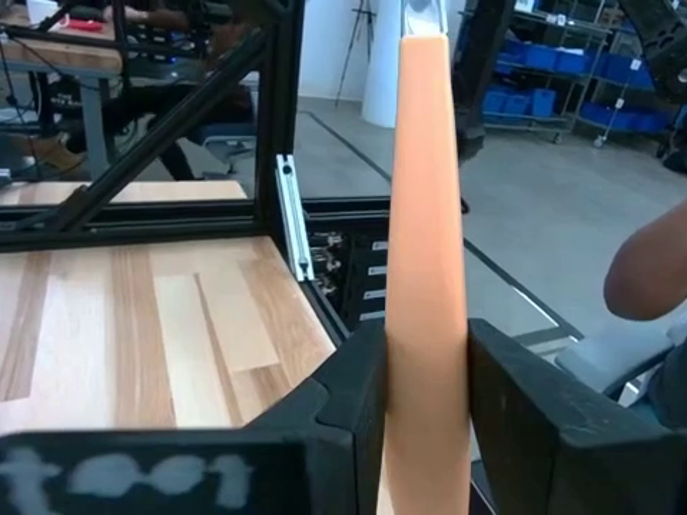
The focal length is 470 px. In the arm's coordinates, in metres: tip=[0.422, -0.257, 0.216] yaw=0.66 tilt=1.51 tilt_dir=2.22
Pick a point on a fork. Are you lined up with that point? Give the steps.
Fork: pixel (427, 215)
Spot straight below the gripper: (431, 344)
Gap right in the image ≈ -0.006 m
Gap up in the image ≈ 0.010 m
Image right, in the arm's axes = (cos(yaw), sin(yaw)) = (cos(0.66), sin(0.66)) = (0.790, 0.613)
Image up, in the arm's axes = (-sin(yaw), cos(yaw)) = (-0.613, 0.790)
Move = gap right × image right + gap up × image up = -0.006 × (0.790, 0.613) + 0.010 × (-0.613, 0.790) = (-0.011, 0.004) m
New position = tip + move = (0.422, -0.257) + (-0.011, 0.004) = (0.411, -0.253) m
Distance to move = √((-0.011)² + 0.004²) = 0.012 m
Lined up (within 0.02 m)? 0.012 < 0.02, so yes
